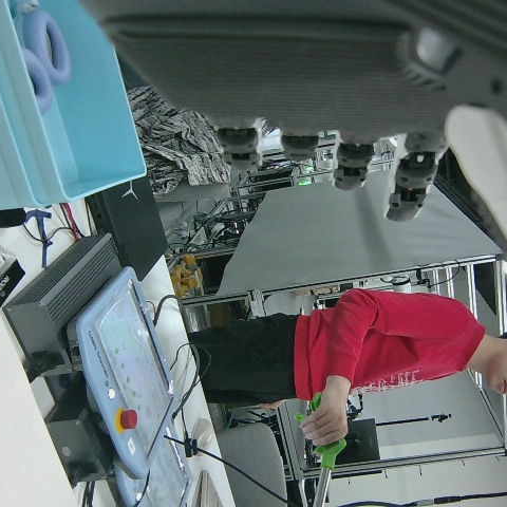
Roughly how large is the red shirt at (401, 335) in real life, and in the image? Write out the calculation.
Actual size ≈ 61.0 cm
Opposite edges: (295, 348), (481, 326)
Apparent size = √((481 - 295)² + (348 - 326)²) = 187 px
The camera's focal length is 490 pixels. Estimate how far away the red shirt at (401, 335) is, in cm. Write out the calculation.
Depth = focal length × actual size / apparent size = 490 × 61.0 / 187 = 159.8 cm
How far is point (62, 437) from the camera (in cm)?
70.8
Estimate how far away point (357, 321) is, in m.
1.44
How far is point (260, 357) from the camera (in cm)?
156.1
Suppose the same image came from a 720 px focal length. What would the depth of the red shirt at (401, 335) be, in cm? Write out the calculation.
Depth = focal length × actual size / apparent size = 720 × 61.0 / 187 = 234.9 cm
